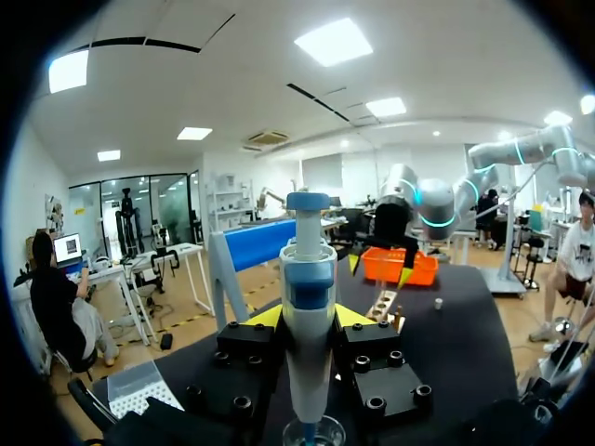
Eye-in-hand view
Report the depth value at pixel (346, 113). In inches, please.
Somewhere near 121.0 in.
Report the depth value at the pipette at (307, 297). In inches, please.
Somewhere near 3.2 in.
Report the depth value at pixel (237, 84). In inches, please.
Somewhere near 71.4 in.
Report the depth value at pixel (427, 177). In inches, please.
Somewhere near 171.6 in.
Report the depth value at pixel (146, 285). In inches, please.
Somewhere near 84.0 in.
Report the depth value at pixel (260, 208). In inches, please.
Somewhere near 127.1 in.
